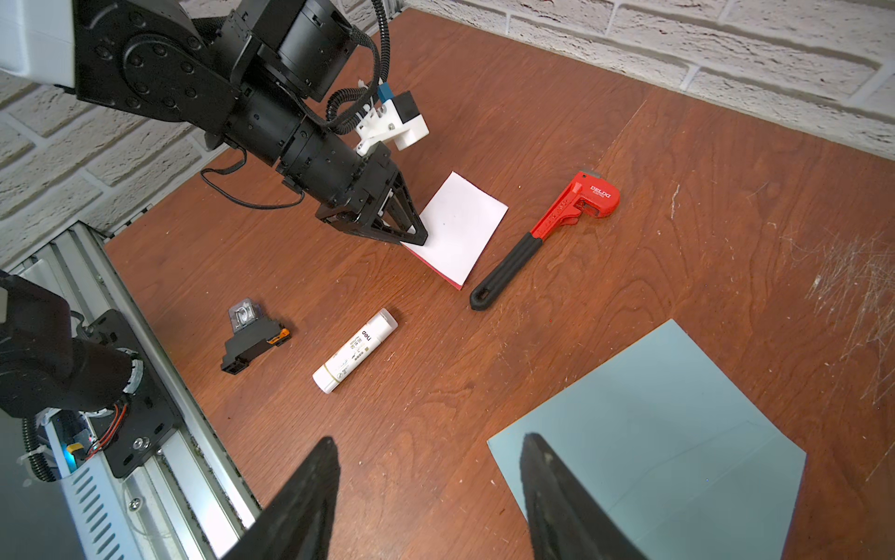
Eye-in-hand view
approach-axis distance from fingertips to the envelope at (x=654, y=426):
12.9 cm.
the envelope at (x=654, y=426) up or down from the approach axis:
Down.
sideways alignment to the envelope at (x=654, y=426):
Right 20.4 cm.
